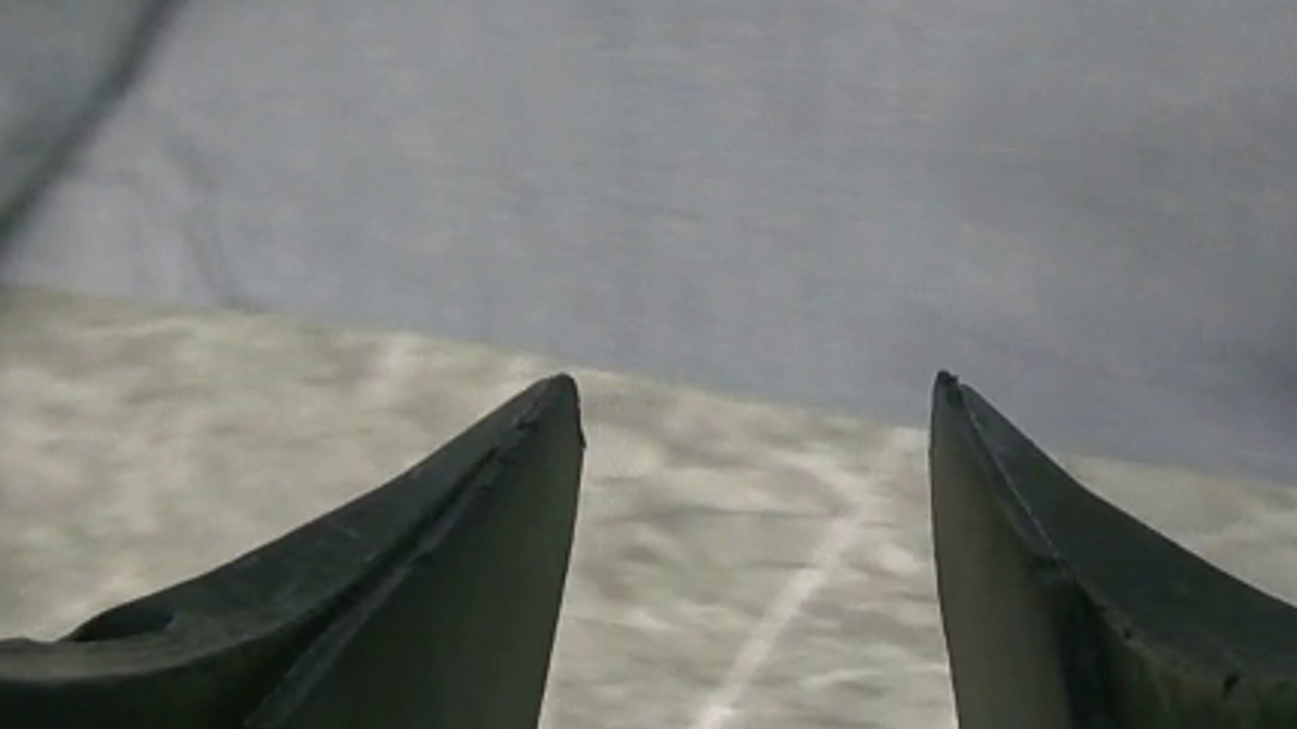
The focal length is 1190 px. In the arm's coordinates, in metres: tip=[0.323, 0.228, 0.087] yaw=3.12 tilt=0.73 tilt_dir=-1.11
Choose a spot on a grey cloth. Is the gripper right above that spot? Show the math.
Grey cloth: pixel (1201, 49)
Where the gripper would land: (927, 271)
Gap right in the image: about 0.044 m
Gap up in the image: about 0.041 m
Image right, in the arm's axes = (cos(yaw), sin(yaw)) = (cos(3.12), sin(3.12)) = (-1.000, 0.022)
Image up, in the arm's axes = (-sin(yaw), cos(yaw)) = (-0.022, -1.000)
Move = gap right * image right + gap up * image up = 0.044 * (-1.000, 0.022) + 0.041 * (-0.022, -1.000) = (-0.045, -0.040) m
New position = tip + move = (0.323, 0.228) + (-0.045, -0.040) = (0.278, 0.188) m
Length of the move = sqrt((-0.045)^2 + (-0.040)^2) = 0.060 m
Lined up (within 0.02 m)? 0.060 >= 0.02, so no
